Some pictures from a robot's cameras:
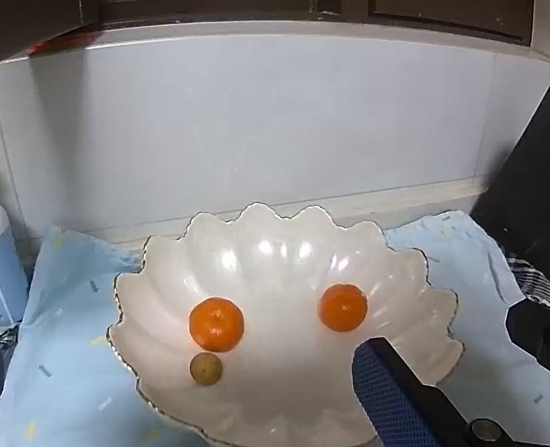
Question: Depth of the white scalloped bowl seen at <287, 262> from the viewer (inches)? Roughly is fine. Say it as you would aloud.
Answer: Seventeen inches.

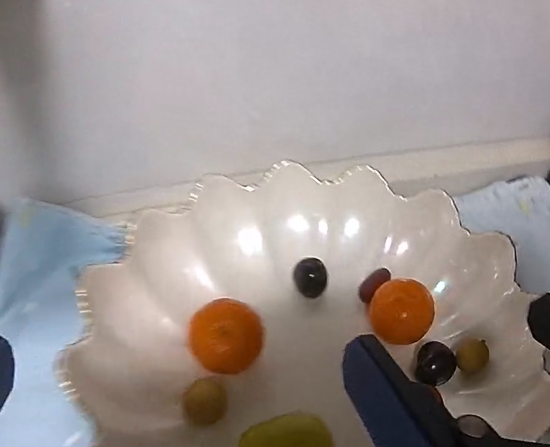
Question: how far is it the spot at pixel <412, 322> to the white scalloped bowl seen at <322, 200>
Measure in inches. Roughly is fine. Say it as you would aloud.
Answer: Five inches.

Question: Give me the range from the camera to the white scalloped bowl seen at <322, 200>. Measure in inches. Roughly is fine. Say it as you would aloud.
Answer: Thirteen inches.

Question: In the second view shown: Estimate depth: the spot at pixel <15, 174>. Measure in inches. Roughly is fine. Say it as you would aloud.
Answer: Eleven inches.

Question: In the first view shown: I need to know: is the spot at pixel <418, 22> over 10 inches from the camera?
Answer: Yes.

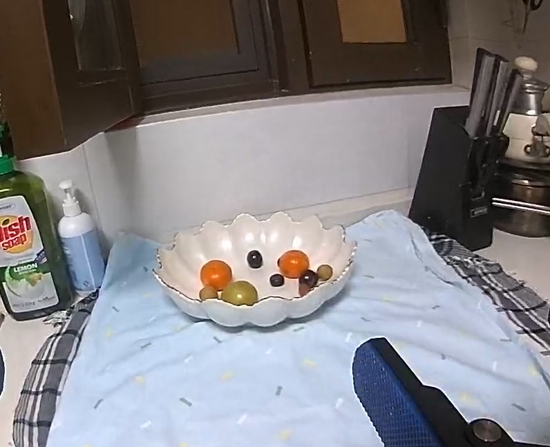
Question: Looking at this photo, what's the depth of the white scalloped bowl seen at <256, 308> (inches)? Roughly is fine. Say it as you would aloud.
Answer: Eighteen inches.

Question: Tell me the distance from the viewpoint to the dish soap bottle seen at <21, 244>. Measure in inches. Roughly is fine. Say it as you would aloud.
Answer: Twenty inches.

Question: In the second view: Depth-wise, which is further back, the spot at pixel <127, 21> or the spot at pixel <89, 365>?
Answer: The spot at pixel <127, 21>.

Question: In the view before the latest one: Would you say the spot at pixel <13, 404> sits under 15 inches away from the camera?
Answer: Yes.

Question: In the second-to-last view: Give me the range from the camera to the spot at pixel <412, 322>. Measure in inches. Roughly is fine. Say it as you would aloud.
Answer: Ten inches.

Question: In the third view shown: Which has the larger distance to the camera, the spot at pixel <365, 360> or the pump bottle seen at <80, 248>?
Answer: The pump bottle seen at <80, 248>.

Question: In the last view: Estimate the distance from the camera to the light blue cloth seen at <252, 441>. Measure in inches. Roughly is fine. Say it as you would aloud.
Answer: Fourteen inches.

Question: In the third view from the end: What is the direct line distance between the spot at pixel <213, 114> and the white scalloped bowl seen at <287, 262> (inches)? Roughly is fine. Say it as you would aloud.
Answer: Seven inches.

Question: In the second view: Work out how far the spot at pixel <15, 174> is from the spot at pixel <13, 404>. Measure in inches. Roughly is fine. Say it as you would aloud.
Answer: Seven inches.

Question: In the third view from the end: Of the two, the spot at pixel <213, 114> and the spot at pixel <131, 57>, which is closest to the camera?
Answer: The spot at pixel <131, 57>.

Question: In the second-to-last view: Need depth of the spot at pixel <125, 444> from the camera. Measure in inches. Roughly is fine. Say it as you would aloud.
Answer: Seven inches.

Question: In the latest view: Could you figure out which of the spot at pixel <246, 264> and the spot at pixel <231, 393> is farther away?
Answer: The spot at pixel <246, 264>.

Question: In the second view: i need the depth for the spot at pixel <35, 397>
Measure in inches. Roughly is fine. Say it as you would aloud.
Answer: Nine inches.

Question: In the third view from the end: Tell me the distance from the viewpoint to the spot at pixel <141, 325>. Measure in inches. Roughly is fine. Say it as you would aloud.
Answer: Thirteen inches.

